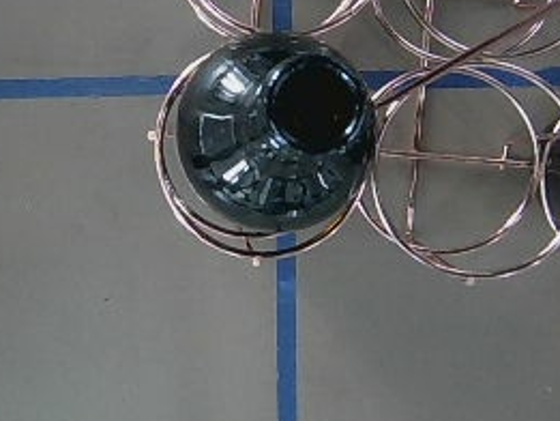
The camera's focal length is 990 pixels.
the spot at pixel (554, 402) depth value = 53.5 centimetres.
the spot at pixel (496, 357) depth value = 53.0 centimetres.
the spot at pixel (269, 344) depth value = 52.0 centimetres.
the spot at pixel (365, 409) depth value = 52.8 centimetres.
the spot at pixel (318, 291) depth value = 51.9 centimetres.
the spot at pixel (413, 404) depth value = 52.9 centimetres.
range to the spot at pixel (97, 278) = 50.8 centimetres.
